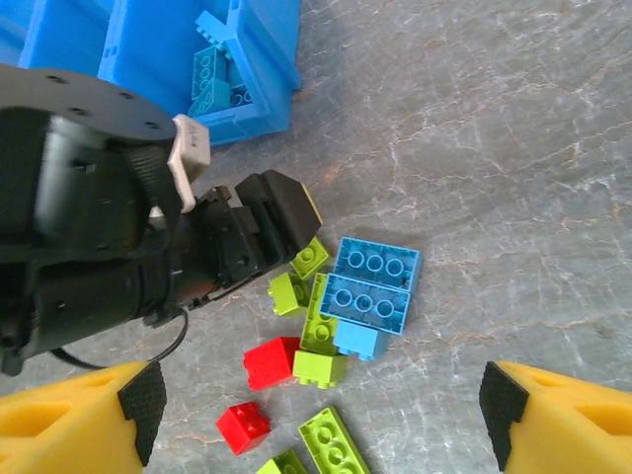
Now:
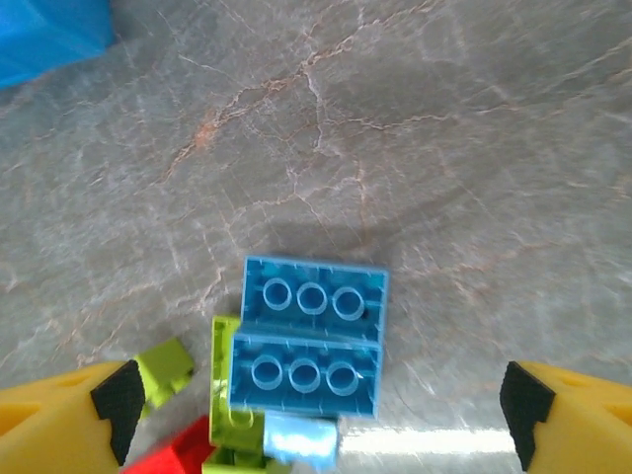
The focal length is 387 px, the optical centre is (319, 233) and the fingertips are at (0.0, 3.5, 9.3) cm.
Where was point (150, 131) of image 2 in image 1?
[299, 172]
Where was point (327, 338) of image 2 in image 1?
[380, 284]
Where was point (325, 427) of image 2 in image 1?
[371, 332]
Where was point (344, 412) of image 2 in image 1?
[383, 328]
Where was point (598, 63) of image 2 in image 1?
[554, 155]
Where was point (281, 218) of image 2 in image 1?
[365, 225]
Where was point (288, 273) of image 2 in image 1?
[364, 248]
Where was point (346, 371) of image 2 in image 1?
[387, 305]
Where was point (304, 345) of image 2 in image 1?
[367, 284]
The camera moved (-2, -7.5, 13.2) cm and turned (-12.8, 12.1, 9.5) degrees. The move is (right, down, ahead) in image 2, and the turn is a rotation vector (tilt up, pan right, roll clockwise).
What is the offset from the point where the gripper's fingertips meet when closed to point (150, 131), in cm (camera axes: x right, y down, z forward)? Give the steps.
Match in image 1: (299, 172)
Lens distortion: small
Corrected for the turn = (299, 172) rotated by (12.8, -12.1, -9.5) degrees = (192, 86)
Disparity in y = 86 - 131 = -45 px
Pixels from centre = 86 - 233 = -147 px
Depth = (focal length * move down - pixels from centre * move ahead) / disparity = (387 * (-7.5) - (-147) * 13.2) / (-45) = (-2902.5 - (-1940.4)) / (-45) = -962.1 / (-45) = 21.4 cm
Right of the camera = (x - centre x) * depth / focal length = (150 - 319) * 21.4 / 387 = -9.3 cm
Down from the camera = (y - centre y) * depth / focal length = (131 - 233) * 21.4 / 387 = -5.6 cm
From the fingertips = (right, down, depth) - fingertips = (-9.3, -5.6, 21.4) - (0.0, 3.5, 9.3) = (-9.3, -9.1, 12.1) cm
Between the fingers? no
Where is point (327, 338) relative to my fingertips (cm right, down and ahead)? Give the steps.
Match in image 1: (380, 284)
Lens distortion: small
Corrected for the turn = (380, 284) rotated by (12.8, -12.1, -9.5) degrees = (298, 193)
Disparity in y = 193 - 338 = -145 px
Pixels from centre = 193 - 233 = -40 px
Depth = (focal length * move down - pixels from centre * move ahead) / disparity = (387 * (-7.5) - (-40) * 13.2) / (-145) = (-2902.5 - (-528)) / (-145) = -2374.5 / (-145) = 16.4 cm
Right of the camera = (x - centre x) * depth / focal length = (327 - 319) * 16.4 / 387 = 0.3 cm
Down from the camera = (y - centre y) * depth / focal length = (338 - 233) * 16.4 / 387 = 4.4 cm
From the fingertips = (right, down, depth) - fingertips = (0.3, 4.4, 16.4) - (0.0, 3.5, 9.3) = (0.3, 0.9, 7.1) cm
Between the fingers? no
